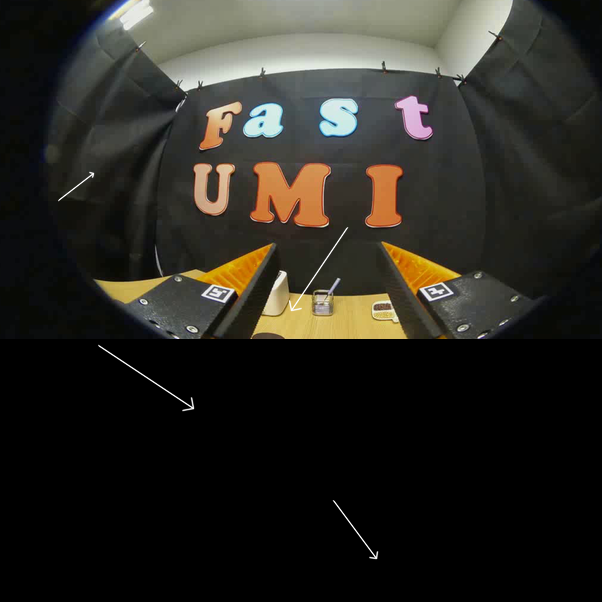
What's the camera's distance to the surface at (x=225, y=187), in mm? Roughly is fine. Looks like 899 millimeters.
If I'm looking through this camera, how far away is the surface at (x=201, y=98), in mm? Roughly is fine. It's about 1253 millimeters away.
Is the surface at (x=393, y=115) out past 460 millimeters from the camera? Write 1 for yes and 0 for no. 1
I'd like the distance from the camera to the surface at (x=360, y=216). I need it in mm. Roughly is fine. About 711 millimeters from the camera.
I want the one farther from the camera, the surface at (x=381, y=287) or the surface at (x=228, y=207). It would be the surface at (x=228, y=207).
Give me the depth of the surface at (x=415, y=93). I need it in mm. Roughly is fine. Maybe 851 millimeters.
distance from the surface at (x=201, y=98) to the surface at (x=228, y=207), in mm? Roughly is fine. Straight line: 993 millimeters.
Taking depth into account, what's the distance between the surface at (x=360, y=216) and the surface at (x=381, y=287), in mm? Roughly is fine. Somewhere around 381 millimeters.
